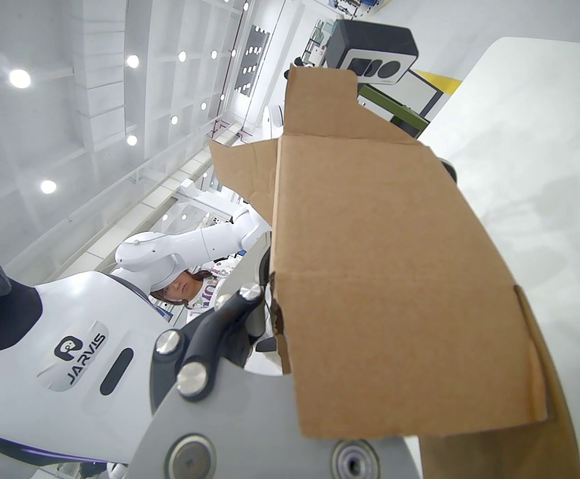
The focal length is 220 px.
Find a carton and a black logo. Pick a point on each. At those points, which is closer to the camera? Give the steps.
Carton: at (403, 329), depth ≈ 5.4 cm
Black logo: at (69, 343), depth ≈ 28.4 cm
Compare the depths: 5.4 < 28.4
Closer: carton
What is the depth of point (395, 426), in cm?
4.4
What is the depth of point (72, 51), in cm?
309.6
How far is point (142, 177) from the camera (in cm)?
530.3
